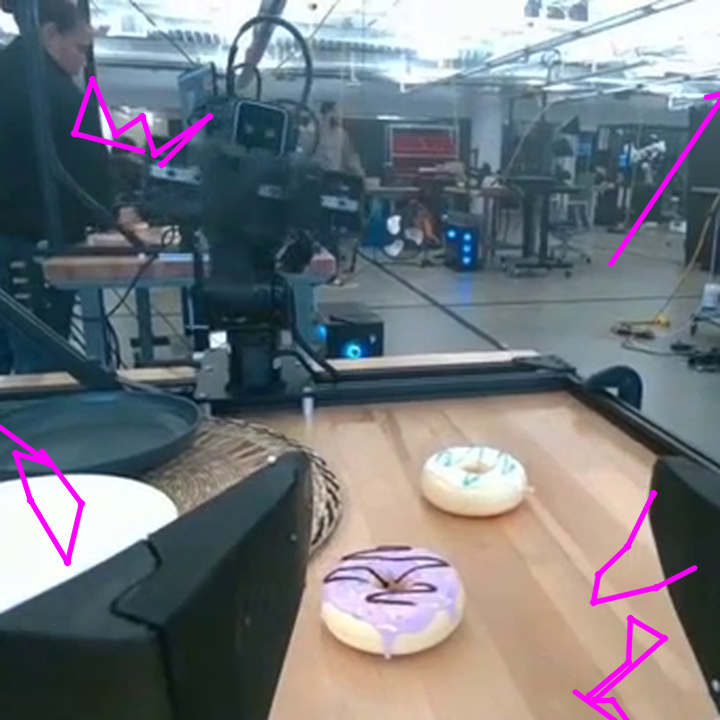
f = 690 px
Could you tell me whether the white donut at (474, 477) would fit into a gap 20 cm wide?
Yes.
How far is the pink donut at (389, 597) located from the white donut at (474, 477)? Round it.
approx 17 cm
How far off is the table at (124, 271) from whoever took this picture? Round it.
201 cm from the camera.
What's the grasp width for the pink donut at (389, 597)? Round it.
Best guess: 8 cm.
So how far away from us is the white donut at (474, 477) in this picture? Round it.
The white donut at (474, 477) sits about 54 cm away.
